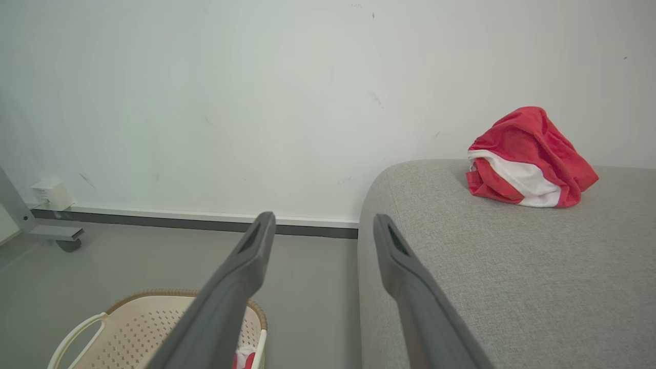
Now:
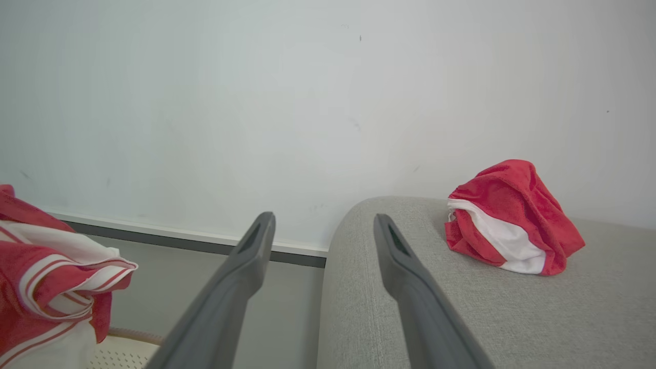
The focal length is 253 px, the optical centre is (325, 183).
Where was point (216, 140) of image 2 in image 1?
[249, 126]
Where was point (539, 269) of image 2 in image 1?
[555, 202]
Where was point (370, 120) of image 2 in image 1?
[389, 92]
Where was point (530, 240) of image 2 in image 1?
[545, 176]
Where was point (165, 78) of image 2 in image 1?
[200, 74]
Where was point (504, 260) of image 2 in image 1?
[522, 197]
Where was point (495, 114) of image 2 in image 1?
[510, 73]
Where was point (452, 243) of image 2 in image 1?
[474, 189]
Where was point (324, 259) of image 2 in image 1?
[356, 230]
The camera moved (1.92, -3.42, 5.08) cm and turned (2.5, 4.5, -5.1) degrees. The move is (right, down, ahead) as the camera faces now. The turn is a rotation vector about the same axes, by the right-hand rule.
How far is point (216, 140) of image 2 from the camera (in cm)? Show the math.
In image 1: (249, 126)
Lens distortion: small
With the camera's turn undone = (249, 126) rotated by (-2.5, -4.5, 5.1) degrees = (233, 129)
Disparity in x = 233 - 216 = 17 px
Pixels from centre = 233 - 325 = -92 px
Depth = (focal length * move right - pixels from centre * move ahead) / disparity = (253 * 1.92 - (-92) * 5.08) / 17 = (485.76 - (-467.36)) / 17 = 953.12 / 17 = 56.1 cm
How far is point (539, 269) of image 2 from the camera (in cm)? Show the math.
In image 1: (555, 202)
Lens distortion: too large to triangulate
Depth: about 26.9 cm
